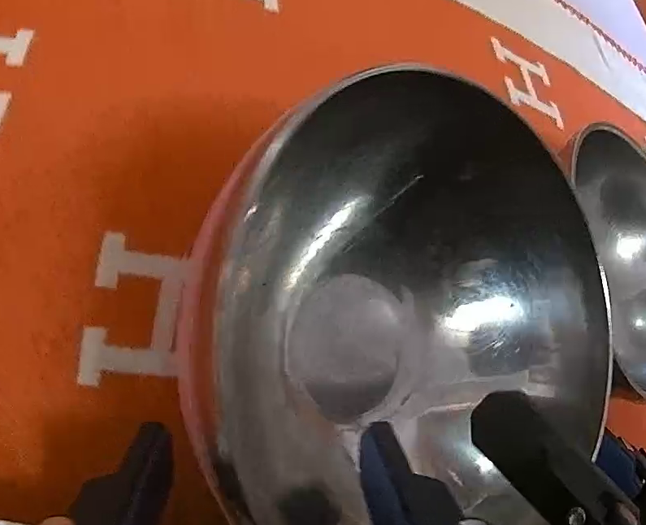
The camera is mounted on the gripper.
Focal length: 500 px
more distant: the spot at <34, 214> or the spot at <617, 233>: the spot at <617, 233>
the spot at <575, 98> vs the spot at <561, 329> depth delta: 14.7 centimeters
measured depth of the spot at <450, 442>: 13.3 centimeters
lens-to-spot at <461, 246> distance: 14.1 centimeters
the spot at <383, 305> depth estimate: 14.2 centimeters
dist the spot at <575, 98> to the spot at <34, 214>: 30.2 centimeters
